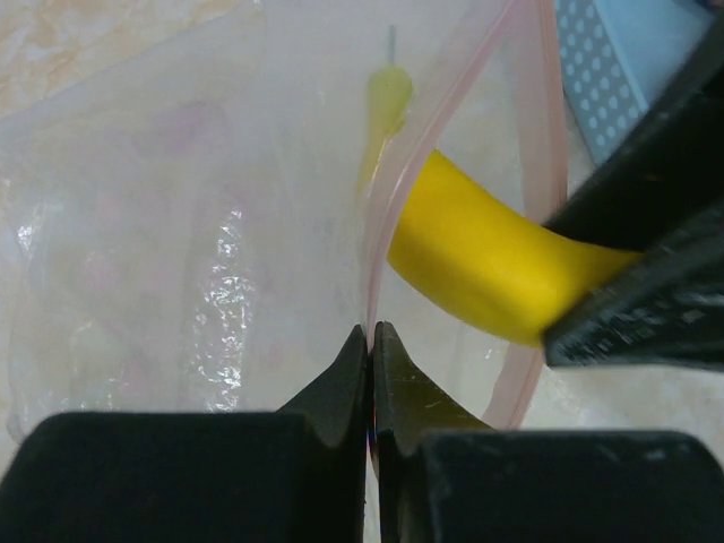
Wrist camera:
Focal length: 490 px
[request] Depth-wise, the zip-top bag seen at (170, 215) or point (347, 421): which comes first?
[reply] Point (347, 421)
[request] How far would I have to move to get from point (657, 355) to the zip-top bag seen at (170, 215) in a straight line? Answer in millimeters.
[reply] 322mm
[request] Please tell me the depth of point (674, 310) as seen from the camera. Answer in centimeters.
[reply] 11.2cm
